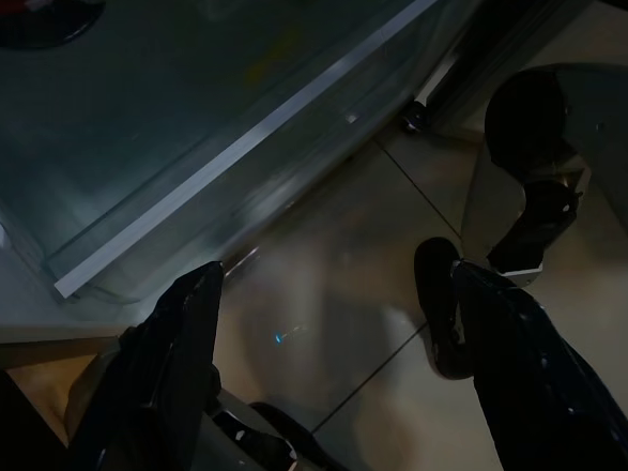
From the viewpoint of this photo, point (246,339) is 57.3 cm away.
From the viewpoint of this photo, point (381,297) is 61.6 cm away.
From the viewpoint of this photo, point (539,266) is 46.2 cm away.
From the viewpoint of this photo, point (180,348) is 7.9 cm away.
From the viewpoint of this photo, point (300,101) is 32.5 cm away.
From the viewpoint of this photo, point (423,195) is 64.9 cm away.
